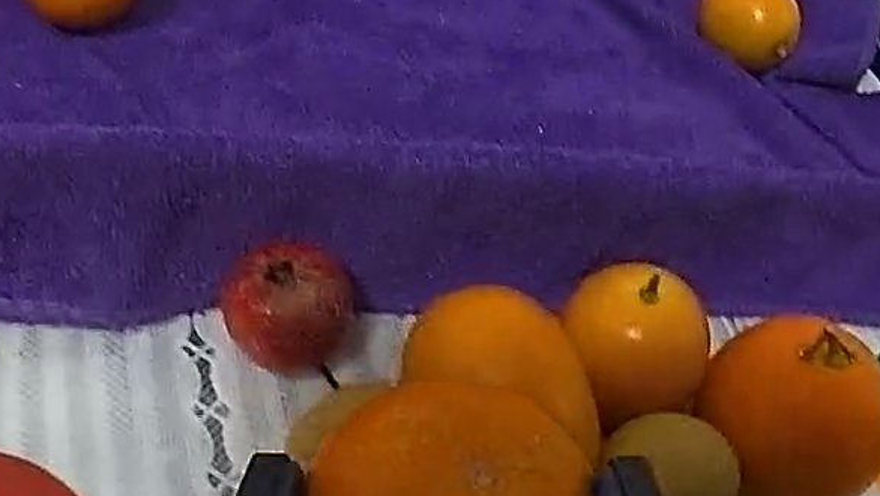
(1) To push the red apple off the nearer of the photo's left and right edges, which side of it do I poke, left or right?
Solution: right
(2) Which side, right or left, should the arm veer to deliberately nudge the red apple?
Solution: left
